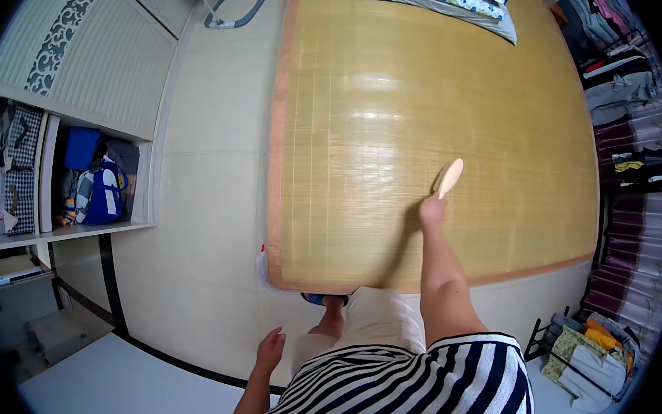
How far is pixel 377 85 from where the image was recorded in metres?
0.66

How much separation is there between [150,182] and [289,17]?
3.802 ft

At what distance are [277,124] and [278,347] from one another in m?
0.63

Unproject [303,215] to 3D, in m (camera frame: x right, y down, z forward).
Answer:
(-0.080, 0.026, 0.693)

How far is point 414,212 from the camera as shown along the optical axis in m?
0.69

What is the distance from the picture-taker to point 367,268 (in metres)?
0.69

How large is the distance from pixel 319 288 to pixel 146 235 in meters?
1.22

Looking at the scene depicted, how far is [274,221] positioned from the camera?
68.3cm

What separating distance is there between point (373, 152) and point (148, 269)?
1.55 metres

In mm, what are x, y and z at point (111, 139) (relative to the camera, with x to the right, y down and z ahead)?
(-1157, -342, 800)

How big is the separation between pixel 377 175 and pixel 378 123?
6.35 inches

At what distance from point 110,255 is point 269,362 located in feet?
5.44

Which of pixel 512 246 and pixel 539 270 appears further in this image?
pixel 512 246

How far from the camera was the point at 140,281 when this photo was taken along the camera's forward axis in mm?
1210

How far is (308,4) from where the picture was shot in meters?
0.64

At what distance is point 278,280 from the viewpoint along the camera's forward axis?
27.93 inches

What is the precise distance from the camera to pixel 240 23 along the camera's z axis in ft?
3.69

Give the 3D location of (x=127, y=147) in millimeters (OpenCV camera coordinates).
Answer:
(-1134, -320, 926)

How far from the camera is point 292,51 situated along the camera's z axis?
671 mm
